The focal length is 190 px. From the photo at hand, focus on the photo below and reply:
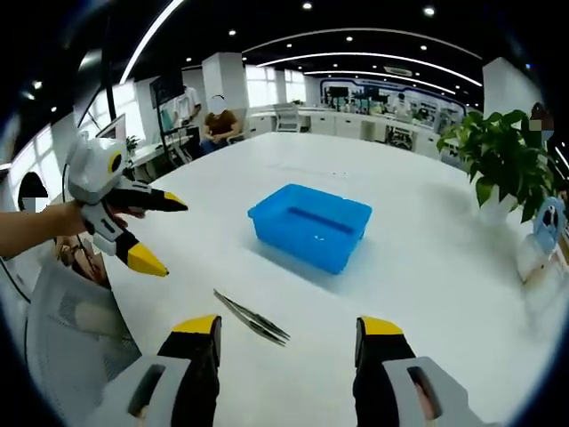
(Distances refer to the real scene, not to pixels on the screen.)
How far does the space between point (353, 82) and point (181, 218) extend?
6.38 m

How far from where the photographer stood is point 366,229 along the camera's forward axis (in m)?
0.34

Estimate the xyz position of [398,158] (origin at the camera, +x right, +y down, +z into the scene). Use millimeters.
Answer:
(479, -283, 669)

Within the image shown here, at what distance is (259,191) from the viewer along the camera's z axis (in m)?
0.48

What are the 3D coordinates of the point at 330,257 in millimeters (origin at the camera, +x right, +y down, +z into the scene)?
(59, 45, 250)

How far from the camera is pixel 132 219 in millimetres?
436

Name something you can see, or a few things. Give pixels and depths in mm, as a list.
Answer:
- tweezers [253, 317]: 216 mm

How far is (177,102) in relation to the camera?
1972 mm

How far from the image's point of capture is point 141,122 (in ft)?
8.34

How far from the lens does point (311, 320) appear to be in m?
0.21

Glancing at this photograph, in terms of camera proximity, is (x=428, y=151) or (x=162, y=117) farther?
(x=428, y=151)

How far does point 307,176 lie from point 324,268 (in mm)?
334

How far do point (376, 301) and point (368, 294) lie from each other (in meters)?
0.01

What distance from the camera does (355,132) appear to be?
93.08 inches

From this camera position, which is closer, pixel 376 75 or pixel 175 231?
pixel 175 231

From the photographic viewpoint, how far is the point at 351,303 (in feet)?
0.73

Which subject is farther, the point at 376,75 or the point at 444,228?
the point at 376,75

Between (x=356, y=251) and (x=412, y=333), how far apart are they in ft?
0.53
